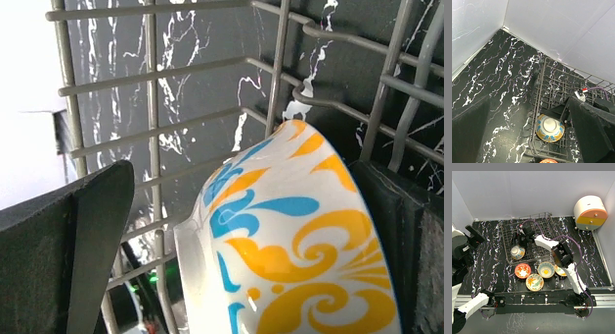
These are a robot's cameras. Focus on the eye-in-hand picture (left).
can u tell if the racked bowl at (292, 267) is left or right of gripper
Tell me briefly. Easy: right.
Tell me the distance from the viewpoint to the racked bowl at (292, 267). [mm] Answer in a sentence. The racked bowl at (292, 267) sits about 103 mm away.
